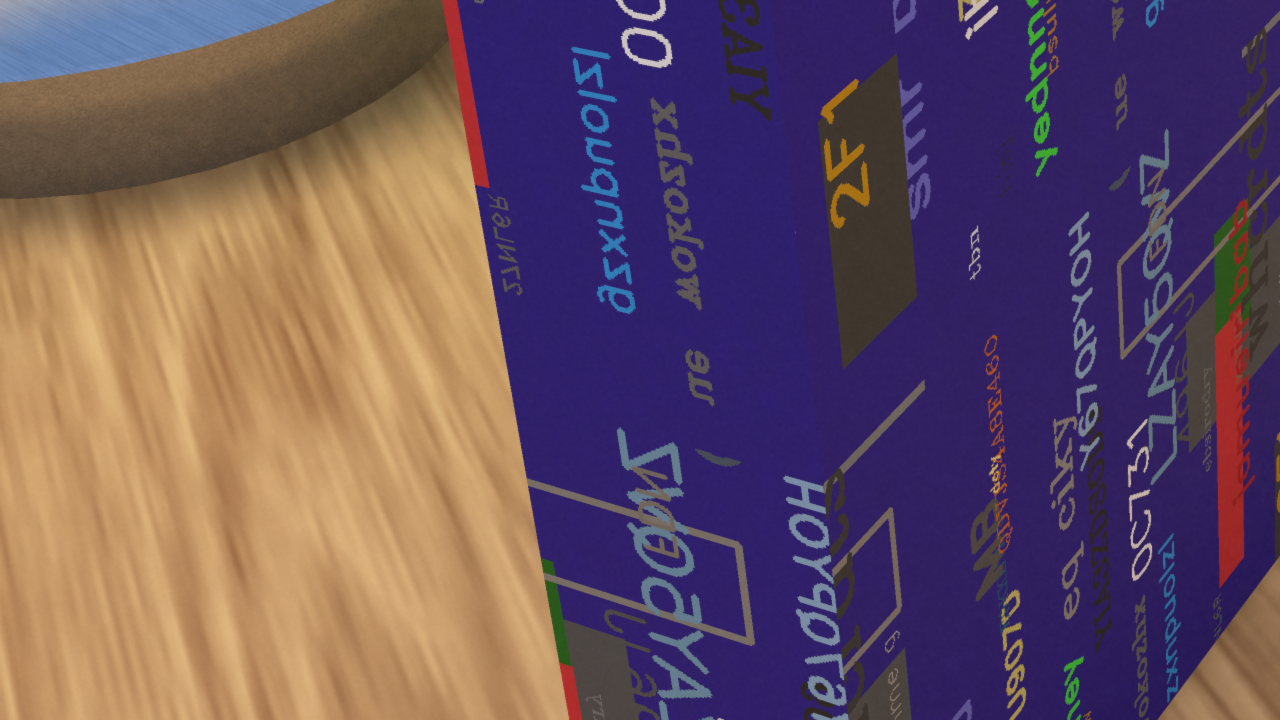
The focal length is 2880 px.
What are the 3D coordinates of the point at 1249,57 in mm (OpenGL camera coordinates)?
(102, 50, -481)

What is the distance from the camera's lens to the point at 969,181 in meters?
0.405

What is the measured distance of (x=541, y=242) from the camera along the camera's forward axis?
1.298 feet

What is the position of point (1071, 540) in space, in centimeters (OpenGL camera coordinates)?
(6.9, -2.9, -46.3)

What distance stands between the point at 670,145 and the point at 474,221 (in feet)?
1.076

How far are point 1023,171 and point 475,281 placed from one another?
0.271m

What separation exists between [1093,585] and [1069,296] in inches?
2.29

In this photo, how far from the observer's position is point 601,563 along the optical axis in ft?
1.392

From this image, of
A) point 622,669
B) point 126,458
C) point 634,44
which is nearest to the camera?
point 634,44

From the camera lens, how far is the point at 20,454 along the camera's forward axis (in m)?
0.635

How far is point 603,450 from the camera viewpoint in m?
0.411

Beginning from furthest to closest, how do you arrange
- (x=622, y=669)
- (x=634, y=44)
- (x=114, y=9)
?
(x=114, y=9)
(x=622, y=669)
(x=634, y=44)

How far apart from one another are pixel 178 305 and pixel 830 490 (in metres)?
0.321

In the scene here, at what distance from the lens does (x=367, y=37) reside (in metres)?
0.729

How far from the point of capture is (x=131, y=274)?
2.283 feet

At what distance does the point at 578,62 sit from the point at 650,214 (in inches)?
0.89

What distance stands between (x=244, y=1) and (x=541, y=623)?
0.306 meters

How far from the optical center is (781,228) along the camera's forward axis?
368 millimetres

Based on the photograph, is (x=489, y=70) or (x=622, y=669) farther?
(x=622, y=669)

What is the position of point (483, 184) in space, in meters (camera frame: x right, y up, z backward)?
(-0.022, 0.024, -0.396)

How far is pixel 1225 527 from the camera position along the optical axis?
0.521 metres

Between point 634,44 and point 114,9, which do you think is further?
point 114,9
